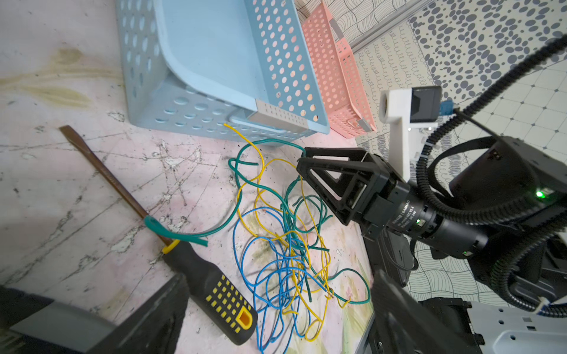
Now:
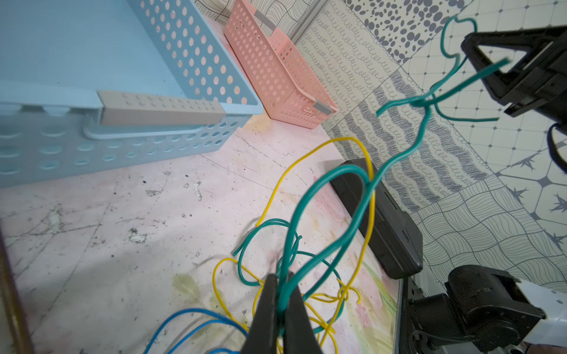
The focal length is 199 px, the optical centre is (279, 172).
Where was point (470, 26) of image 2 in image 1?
[523, 95]
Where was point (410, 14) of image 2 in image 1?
[471, 63]
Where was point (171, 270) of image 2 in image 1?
[247, 210]
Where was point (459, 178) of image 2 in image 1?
hidden
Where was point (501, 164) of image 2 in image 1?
hidden
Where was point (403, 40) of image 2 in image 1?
[456, 85]
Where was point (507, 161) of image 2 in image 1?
hidden
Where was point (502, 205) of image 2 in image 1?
hidden
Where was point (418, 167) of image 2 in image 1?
hidden
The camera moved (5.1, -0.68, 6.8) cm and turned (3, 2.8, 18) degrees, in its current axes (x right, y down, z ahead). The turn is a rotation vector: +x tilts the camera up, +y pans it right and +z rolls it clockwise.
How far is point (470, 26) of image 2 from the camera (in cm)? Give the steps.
Match in image 1: (523, 95)
Lens distortion: small, but non-square pixels can throw off triangulation
Depth by eye ≈ 48.4 cm
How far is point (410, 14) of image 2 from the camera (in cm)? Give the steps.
Match in image 1: (471, 63)
Lens distortion: small, but non-square pixels can throw off triangulation
Depth by eye ≈ 54.8 cm
